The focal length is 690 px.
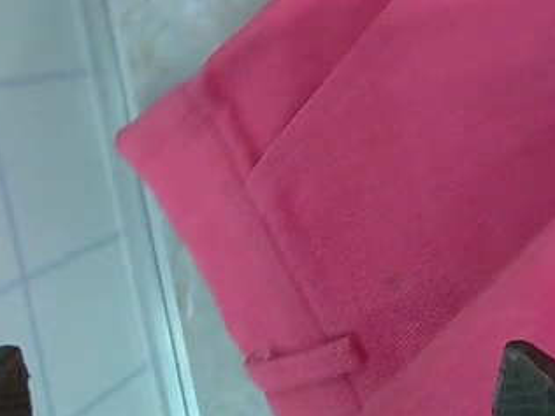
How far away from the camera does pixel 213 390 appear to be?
29.1 centimetres

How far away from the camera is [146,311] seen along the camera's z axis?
14.26 inches

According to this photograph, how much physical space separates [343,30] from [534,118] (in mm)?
65

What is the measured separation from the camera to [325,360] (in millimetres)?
257

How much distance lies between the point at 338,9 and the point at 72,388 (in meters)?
0.212

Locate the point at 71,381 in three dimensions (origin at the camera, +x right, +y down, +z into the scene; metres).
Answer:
(-0.095, 0.080, 0.320)

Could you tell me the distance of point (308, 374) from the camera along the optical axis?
10.35 inches

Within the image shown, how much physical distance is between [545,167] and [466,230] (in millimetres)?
31

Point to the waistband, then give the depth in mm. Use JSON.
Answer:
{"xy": [218, 244], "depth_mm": 269}

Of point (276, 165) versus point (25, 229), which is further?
point (25, 229)

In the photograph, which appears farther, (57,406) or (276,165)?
(57,406)

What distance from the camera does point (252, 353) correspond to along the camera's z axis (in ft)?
0.904

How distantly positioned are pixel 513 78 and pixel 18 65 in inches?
8.24

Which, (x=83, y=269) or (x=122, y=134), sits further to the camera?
(x=83, y=269)

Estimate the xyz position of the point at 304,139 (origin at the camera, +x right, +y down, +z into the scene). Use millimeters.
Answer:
(9, -24, 238)

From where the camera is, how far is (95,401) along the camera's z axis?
1.093 ft

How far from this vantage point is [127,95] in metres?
0.274

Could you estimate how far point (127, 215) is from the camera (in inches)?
13.80
